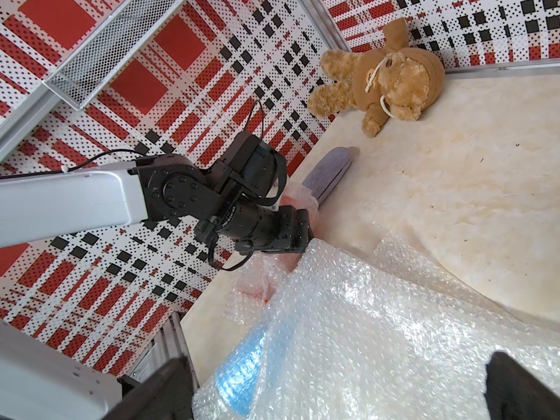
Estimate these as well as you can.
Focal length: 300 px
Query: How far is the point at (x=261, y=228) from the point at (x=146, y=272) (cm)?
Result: about 40.4 cm
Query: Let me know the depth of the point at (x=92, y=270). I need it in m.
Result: about 0.689 m
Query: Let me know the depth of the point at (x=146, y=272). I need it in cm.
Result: about 73.3 cm
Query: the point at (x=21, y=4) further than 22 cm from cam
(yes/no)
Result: yes
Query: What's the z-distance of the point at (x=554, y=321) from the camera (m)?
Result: about 0.252 m
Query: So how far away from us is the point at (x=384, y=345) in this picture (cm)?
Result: about 33.4 cm
